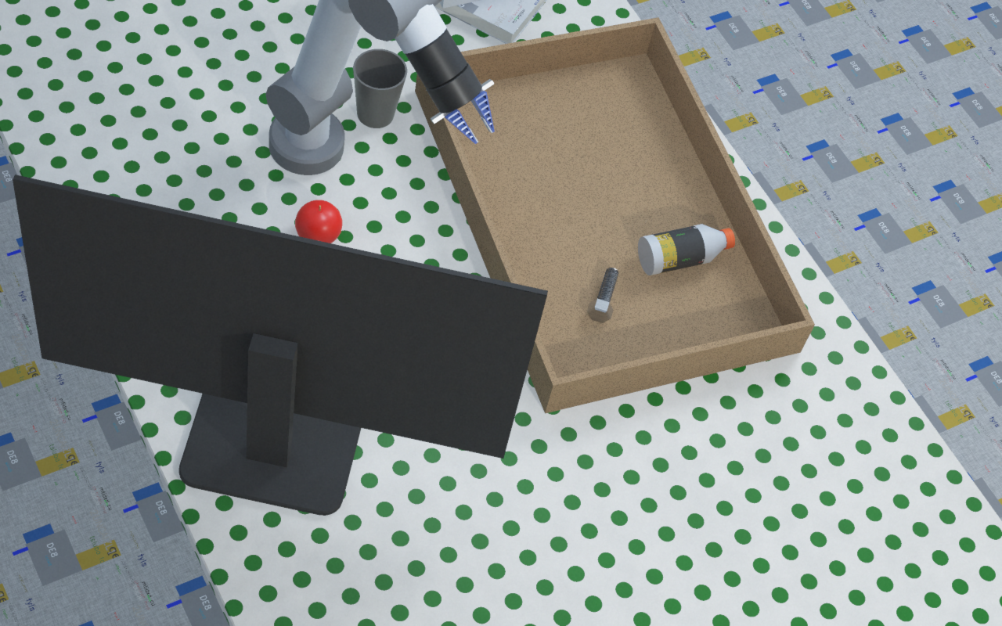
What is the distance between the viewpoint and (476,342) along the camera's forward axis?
6.780 ft

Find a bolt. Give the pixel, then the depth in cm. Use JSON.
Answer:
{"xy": [602, 303], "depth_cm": 252.4}

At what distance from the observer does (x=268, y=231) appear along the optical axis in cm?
196.6

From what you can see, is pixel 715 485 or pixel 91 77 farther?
pixel 91 77

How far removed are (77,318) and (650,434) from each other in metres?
0.80

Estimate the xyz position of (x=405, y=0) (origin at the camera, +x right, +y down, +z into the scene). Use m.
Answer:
(-0.119, -0.392, 2.212)

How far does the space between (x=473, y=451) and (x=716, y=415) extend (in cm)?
40.1

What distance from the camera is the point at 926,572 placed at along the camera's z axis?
238.8 centimetres

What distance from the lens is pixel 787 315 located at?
2.56 metres

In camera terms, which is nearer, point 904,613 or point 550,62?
point 904,613

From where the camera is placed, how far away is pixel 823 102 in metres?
3.90

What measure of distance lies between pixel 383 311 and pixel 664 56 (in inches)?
36.40

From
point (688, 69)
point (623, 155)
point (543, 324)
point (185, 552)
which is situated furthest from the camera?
point (688, 69)

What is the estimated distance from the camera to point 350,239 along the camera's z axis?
2.57 metres

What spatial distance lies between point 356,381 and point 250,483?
0.809 feet

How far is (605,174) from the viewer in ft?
8.85

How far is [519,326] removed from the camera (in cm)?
202.5

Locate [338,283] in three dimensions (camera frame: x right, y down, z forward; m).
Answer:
(-0.186, -0.034, 2.017)

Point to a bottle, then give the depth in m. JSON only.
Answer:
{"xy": [683, 248], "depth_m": 2.569}
